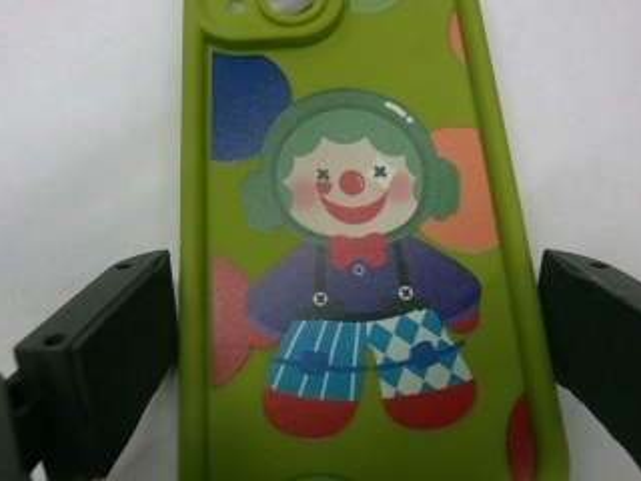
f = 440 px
Operator: Based on this photo, what's the distance between the spot at column 205, row 163 and the case near column 347, row 249?
A: 3.9 centimeters B: 6.3 centimeters C: 2.4 centimeters D: 10.3 centimeters
Robot: A
Operator: How far does the camera sit from the case near column 347, row 249?
A: 43.0 centimeters B: 9.5 centimeters C: 20.2 centimeters
Robot: B
Operator: I'd like the distance from the camera to the spot at column 579, row 245.
A: 19.7 centimeters B: 10.9 centimeters
Robot: B
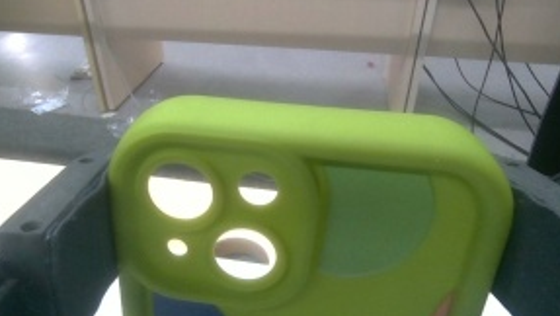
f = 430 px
Operator: Based on this photo, what's the distance between the spot at column 123, row 112 and the spot at column 496, row 90?
A: 82.1 centimeters B: 149.7 centimeters C: 24.7 centimeters D: 45.0 centimeters
Robot: B
Operator: How far does the camera sit from the spot at column 67, row 108?
A: 98.0 centimeters B: 173.8 centimeters
Robot: B
Operator: I'd like the distance from the camera to the spot at column 557, row 106.
A: 111.8 centimeters B: 203.0 centimeters
Robot: A
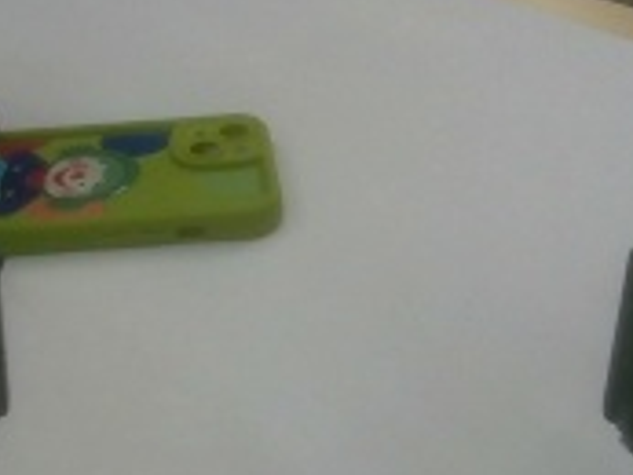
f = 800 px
Operator: Based on this photo, what's the distance between the case near column 192, row 188 and the spot at column 495, row 147?
A: 9.1 centimeters B: 4.1 centimeters C: 6.1 centimeters D: 13.5 centimeters
Robot: D
Operator: How far does the camera sit from the case near column 192, row 188?
A: 52.7 centimeters B: 30.0 centimeters
Robot: B
Operator: I'd like the distance from the camera to the spot at column 495, row 242.
A: 14.2 centimeters B: 29.7 centimeters
Robot: B
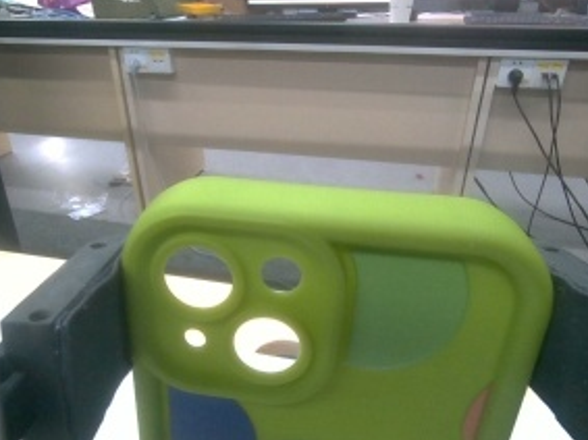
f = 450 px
Operator: Based on this photo, what's the distance between the lime-green phone case near column 333, row 326 and the spot at column 175, row 123?
A: 166.0 centimeters B: 83.1 centimeters
Robot: A
Operator: How far does the camera sit from the lime-green phone case near column 333, row 326?
A: 19.7 centimeters B: 7.2 centimeters C: 11.9 centimeters D: 4.3 centimeters
Robot: B
Operator: I'd like the distance from the camera to the spot at column 175, row 123.
A: 163.0 centimeters B: 77.8 centimeters C: 112.6 centimeters
Robot: A
